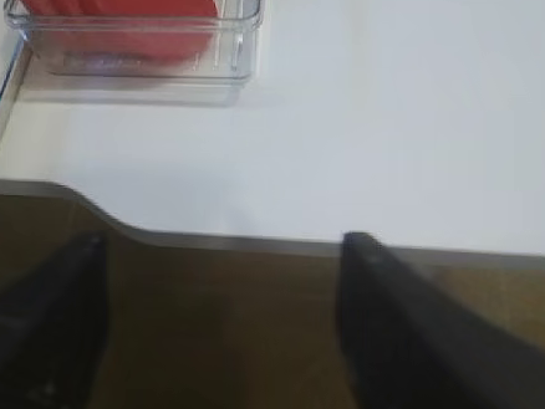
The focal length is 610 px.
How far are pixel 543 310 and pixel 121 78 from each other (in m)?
0.96

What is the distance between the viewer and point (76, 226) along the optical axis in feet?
3.74

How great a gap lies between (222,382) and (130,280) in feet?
0.82

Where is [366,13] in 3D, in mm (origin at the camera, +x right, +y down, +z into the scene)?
(56, -115, 361)

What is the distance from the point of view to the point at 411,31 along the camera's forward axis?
0.35 m

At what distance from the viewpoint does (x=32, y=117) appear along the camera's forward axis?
0.33 metres

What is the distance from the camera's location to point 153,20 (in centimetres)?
29.6

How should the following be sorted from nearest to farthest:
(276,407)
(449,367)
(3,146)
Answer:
1. (449,367)
2. (3,146)
3. (276,407)

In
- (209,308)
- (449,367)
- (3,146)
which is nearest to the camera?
(449,367)

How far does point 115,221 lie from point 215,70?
106 mm

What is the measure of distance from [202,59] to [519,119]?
0.17 m

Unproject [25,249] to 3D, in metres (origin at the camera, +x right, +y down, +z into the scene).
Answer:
(-0.460, 0.084, 1.117)

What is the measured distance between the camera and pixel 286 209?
0.980 ft

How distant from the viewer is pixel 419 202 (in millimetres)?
300

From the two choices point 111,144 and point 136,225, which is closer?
point 136,225

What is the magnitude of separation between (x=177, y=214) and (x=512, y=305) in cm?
92.8

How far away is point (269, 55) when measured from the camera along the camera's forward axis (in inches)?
13.62

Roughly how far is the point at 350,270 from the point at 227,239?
18.3cm

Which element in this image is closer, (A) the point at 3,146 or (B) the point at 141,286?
(A) the point at 3,146

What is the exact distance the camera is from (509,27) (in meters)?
0.35

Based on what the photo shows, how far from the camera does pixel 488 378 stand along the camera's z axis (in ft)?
0.23

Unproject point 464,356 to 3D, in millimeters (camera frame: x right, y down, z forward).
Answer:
(23, 18, 77)
